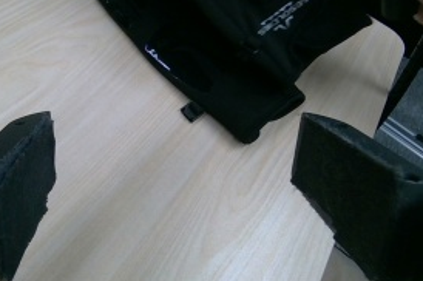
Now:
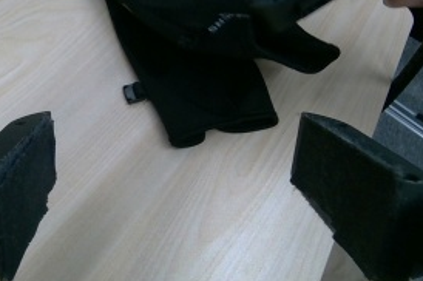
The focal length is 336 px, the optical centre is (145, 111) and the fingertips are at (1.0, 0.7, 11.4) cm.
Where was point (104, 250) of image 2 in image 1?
[113, 263]
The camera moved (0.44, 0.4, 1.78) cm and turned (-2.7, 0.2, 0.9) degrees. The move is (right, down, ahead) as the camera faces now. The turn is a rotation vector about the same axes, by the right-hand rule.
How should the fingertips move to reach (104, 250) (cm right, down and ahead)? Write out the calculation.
In image 1: (113, 263)
Lens distortion: small
With the camera's turn undone = (113, 263) rotated by (2.7, -0.2, -0.9) degrees = (115, 245)
Disparity in x = 115 - 104 = 11 px
Pixels from centre = 115 - 145 = -30 px
Depth = (focal length · move right - pixels from centre · move ahead) / disparity = (336 · 0.44 - (-30) · 1.78) / 11 = (147.84 - (-53.4)) / 11 = 201.24 / 11 = 18.3 cm
Right of the camera = (x - centre x) · depth / focal length = (104 - 145) · 18.3 / 336 = -2.2 cm
Down from the camera = (y - centre y) · depth / focal length = (250 - 111) · 18.3 / 336 = 7.6 cm
From the fingertips = (right, down, depth) - fingertips = (-2.2, 7.6, 18.3) - (1.0, 0.7, 11.4) = (-3.2, 6.9, 6.9) cm
Between the fingers? no
